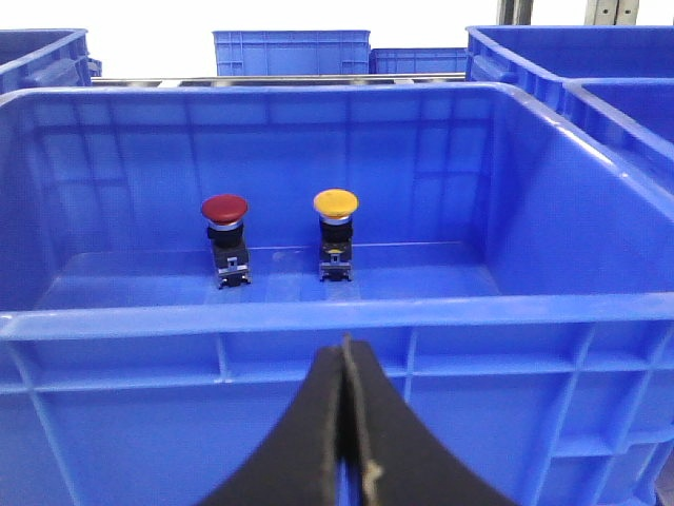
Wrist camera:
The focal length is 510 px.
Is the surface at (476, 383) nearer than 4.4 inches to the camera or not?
nope
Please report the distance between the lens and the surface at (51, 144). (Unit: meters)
The surface at (51, 144) sits about 0.406 meters away.
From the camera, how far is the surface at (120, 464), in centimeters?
Maybe 19.9 centimeters.
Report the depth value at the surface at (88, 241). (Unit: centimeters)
It's roughly 44.9 centimeters from the lens.
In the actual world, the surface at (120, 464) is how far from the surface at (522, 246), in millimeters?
Roughly 288 millimeters in a straight line.
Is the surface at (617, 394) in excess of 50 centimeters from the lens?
nope
